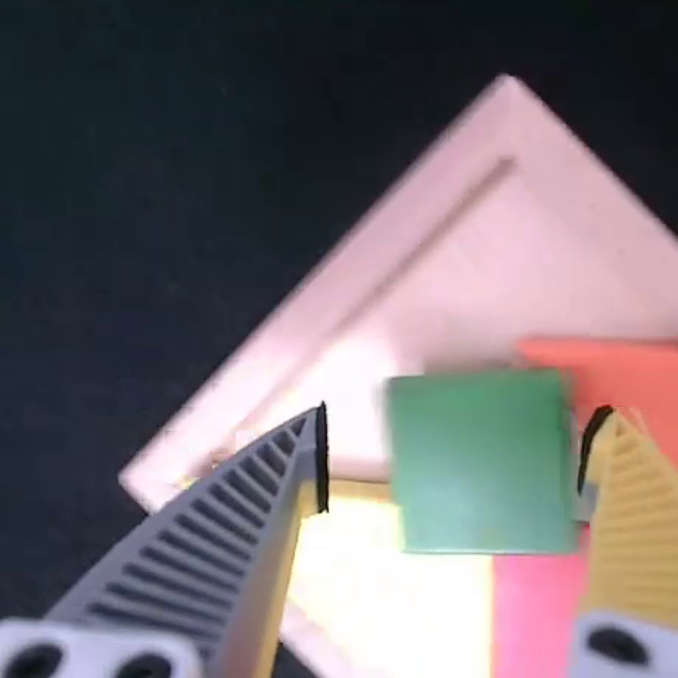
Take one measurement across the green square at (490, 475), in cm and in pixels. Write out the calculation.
Actual span: about 3.6 cm
Opposite edges: (484, 369), (496, 552)
Apparent span = sqrt((496 - 484)^2 + (552 - 369)^2) = 183 px
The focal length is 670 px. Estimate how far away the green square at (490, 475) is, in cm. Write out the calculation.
Depth = focal length * actual span / apparent span = 670 * 3.6 / 183 = 13.2 cm
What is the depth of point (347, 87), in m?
0.139
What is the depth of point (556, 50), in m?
0.130
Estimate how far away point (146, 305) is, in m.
0.157
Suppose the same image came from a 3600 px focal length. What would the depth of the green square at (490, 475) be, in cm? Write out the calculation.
Depth = focal length * actual span / apparent span = 3600 * 3.6 / 183 = 70.8 cm
